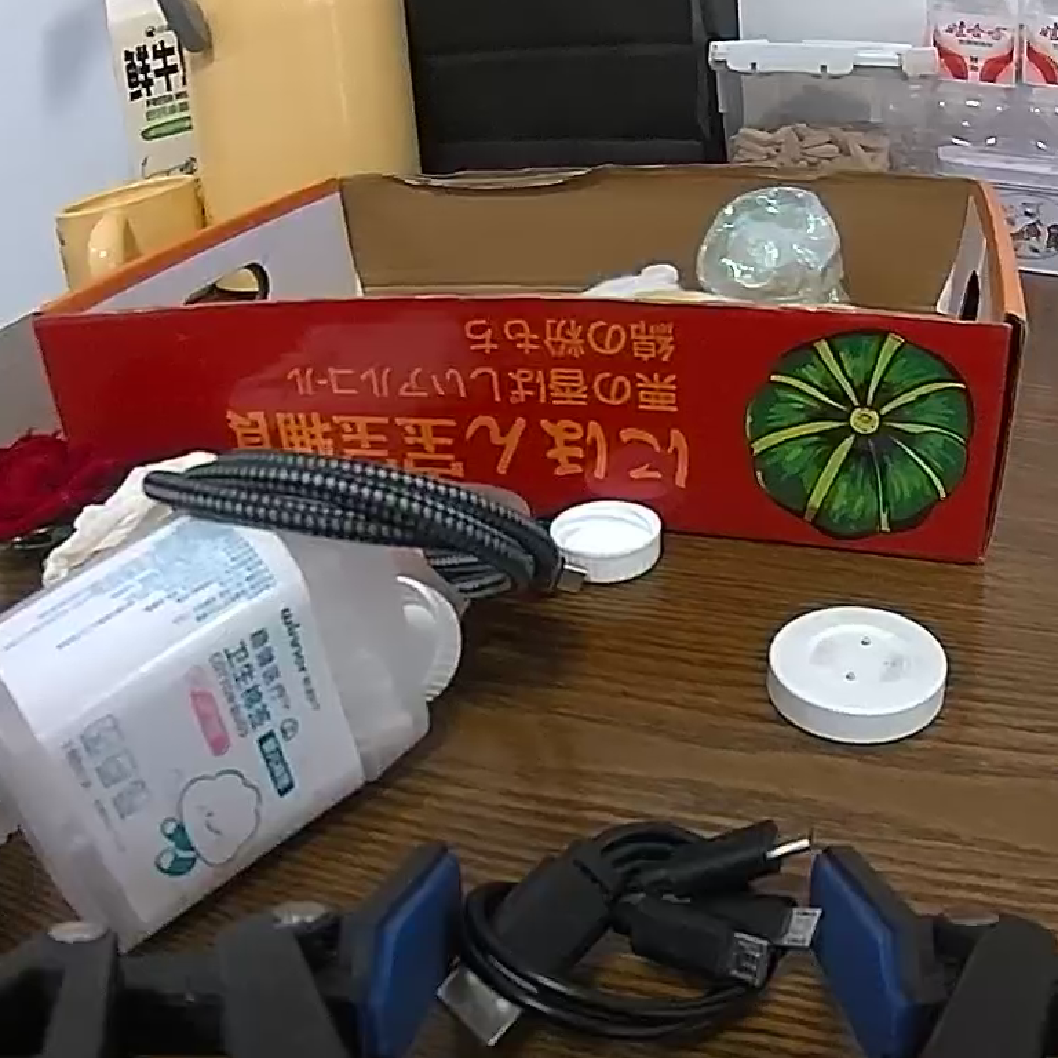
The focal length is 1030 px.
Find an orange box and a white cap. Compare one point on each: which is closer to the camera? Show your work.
Orange box: at (424, 325), depth ~ 27.5 cm
White cap: at (853, 674), depth ~ 22.5 cm
Depths: 22.5 < 27.5
Answer: white cap
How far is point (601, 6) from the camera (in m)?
0.556
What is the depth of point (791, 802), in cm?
20.6
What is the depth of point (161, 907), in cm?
17.3
